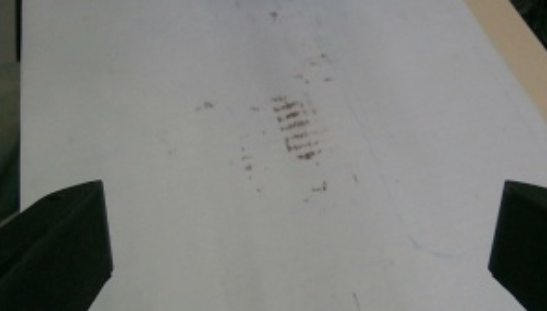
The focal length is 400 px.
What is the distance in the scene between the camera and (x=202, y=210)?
1.069ft

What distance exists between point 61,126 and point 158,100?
86 mm

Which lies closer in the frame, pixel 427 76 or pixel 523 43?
pixel 427 76

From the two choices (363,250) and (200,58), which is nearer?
(363,250)

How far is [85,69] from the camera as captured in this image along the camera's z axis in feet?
1.246

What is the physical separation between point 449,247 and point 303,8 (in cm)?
29.7

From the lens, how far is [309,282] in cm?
30.9

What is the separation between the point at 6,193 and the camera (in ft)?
1.552

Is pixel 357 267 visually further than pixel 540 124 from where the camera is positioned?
No

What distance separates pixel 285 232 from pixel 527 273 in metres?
0.247

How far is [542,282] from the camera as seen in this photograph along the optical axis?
8.3cm

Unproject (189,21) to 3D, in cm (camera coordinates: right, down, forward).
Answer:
(-8.9, -14.2, 42.9)

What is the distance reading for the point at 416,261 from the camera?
32.9cm

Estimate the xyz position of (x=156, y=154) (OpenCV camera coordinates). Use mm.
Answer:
(-102, -1, 346)

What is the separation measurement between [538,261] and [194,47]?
1.245ft

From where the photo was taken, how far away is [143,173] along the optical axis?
33.5 centimetres

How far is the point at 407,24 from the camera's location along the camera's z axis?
1.551ft

